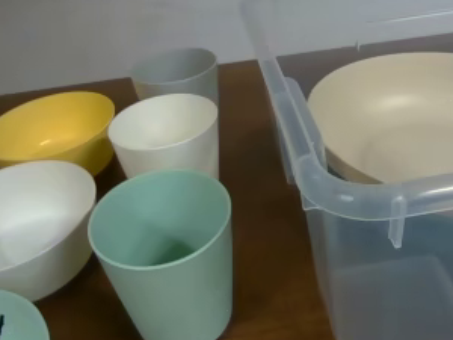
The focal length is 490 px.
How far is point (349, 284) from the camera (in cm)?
20.3
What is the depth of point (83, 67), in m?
0.61
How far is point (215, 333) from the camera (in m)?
0.27
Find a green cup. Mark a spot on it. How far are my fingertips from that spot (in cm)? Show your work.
Where the fingertips would meet: at (230, 298), depth: about 9.5 cm
Green cup: at (160, 224), depth: about 29.5 cm
Ahead = object depth - fingertip depth = 29.5 - 9.5 = 20.0 cm
Right of the fingertips: about -4.4 cm
Down from the fingertips: about 2.6 cm
Distance = sqrt(ahead^2 + right^2 + down^2) = sqrt(20.0^2 + (-4.4)^2 + 2.6^2) = 20.6 cm
